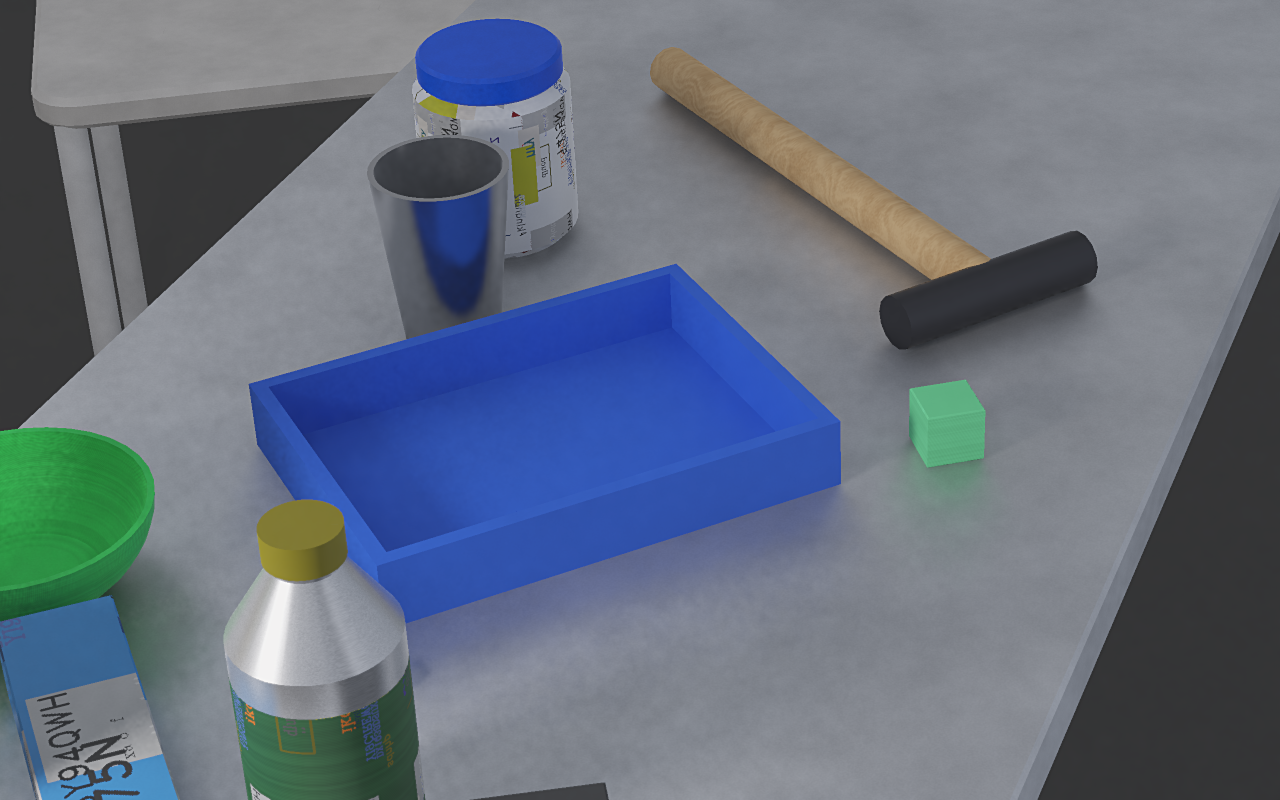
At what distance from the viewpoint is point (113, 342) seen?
1321mm

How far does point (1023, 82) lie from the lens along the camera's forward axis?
59.76 inches

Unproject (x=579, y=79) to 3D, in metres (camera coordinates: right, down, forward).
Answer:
(-0.034, -0.183, 1.545)

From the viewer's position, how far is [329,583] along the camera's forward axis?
0.927 metres

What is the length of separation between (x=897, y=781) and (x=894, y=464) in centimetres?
21.4

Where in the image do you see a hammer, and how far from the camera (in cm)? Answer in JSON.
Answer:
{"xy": [885, 217], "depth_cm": 134.9}

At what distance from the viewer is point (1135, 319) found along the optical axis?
4.262 feet

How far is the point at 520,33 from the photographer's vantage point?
136.1 centimetres

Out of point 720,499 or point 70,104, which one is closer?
point 720,499

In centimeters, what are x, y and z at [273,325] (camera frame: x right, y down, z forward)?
(-18.0, -3.6, 132.9)

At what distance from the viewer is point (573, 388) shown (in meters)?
1.263

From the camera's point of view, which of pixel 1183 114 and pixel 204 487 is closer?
pixel 204 487

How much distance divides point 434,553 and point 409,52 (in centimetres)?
132.9

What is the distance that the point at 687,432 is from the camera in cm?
122.7

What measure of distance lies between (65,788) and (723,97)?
62.2 cm

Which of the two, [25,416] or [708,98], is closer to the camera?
[708,98]

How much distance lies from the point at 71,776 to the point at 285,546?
0.475 feet

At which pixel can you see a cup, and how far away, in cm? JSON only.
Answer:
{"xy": [443, 233], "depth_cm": 125.4}

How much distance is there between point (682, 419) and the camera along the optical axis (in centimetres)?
123.7
